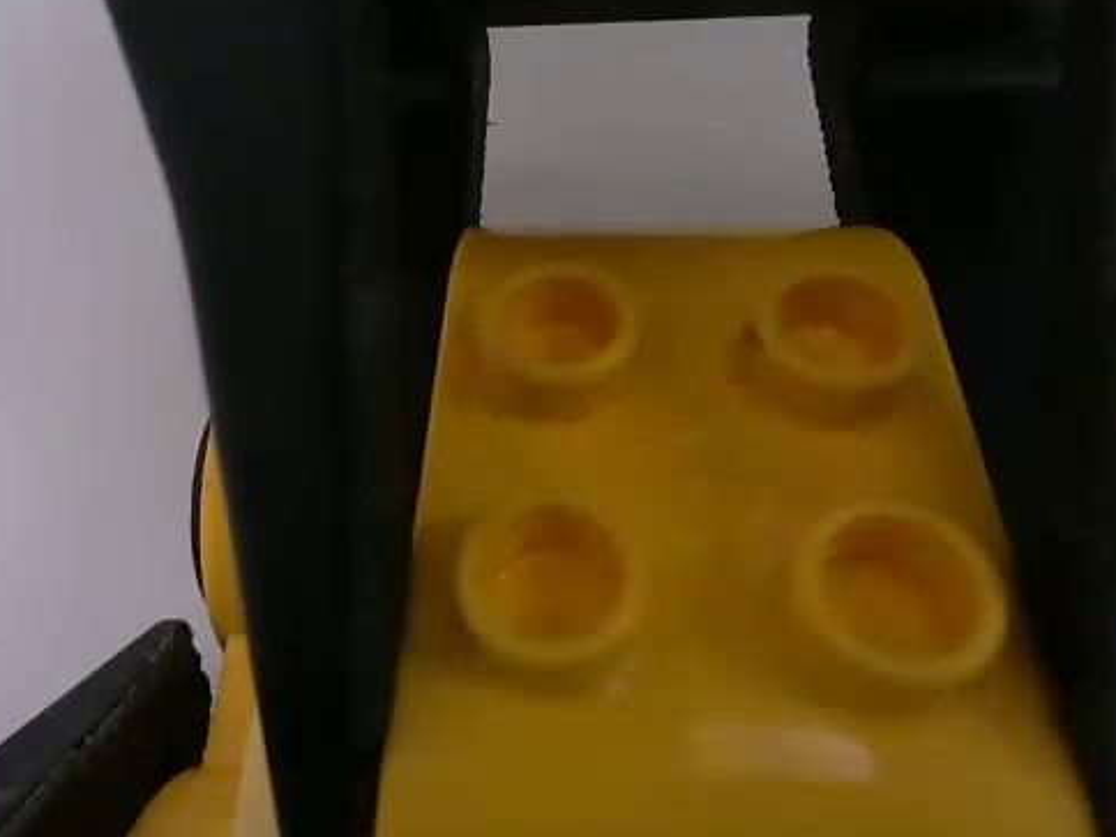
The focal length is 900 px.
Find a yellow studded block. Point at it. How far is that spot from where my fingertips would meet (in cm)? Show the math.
Where the fingertips would meet: at (474, 674), depth ≈ 9.5 cm
Yellow studded block: at (702, 709), depth ≈ 4.7 cm
Forward = object depth - fingertip depth = 4.7 - 9.5 = -4.8 cm
Right of the fingertips ≈ 1.2 cm
Down from the fingertips ≈ -1.5 cm
Straight-line distance = √(forward² + right² + down²) = √((-4.8)² + 1.2² + (-1.5)²) = 5.2 cm
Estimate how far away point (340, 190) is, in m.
0.044
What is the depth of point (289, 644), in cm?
4.6
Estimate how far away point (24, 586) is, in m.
0.120
